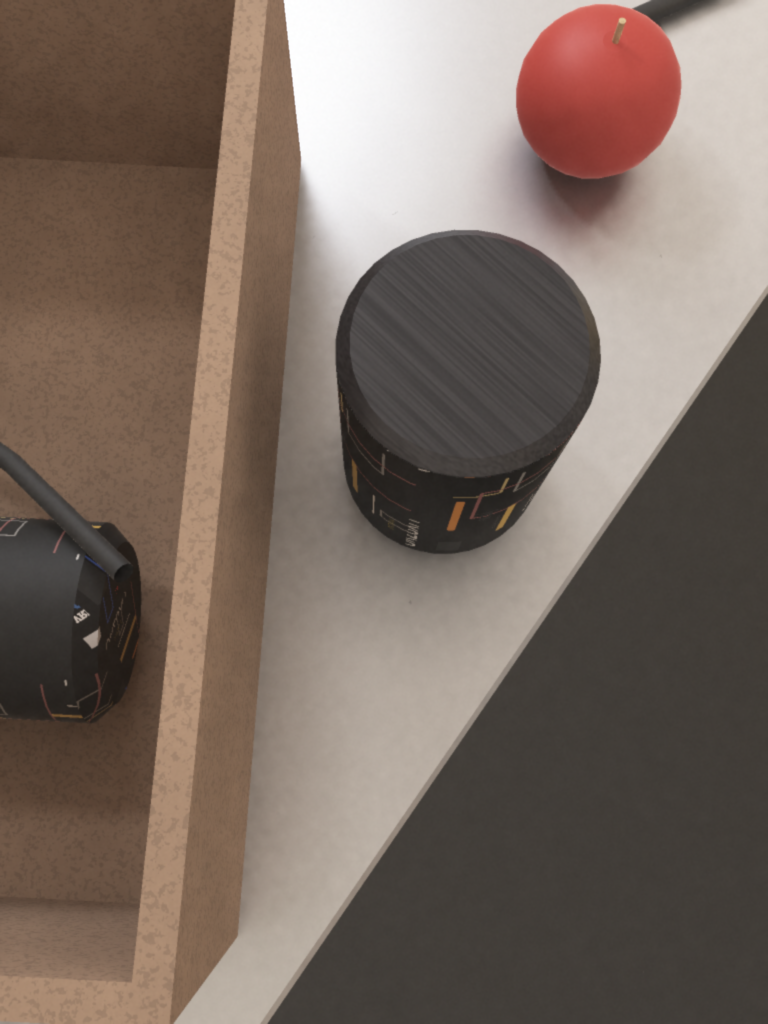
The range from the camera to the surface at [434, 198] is 0.405 meters.
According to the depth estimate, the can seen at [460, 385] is 0.267 meters from the camera.
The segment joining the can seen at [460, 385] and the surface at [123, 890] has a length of 0.207 meters.
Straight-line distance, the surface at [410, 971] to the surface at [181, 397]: 0.928 meters.
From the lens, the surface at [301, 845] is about 0.342 meters away.
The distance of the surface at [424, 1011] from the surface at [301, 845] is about 0.880 meters.
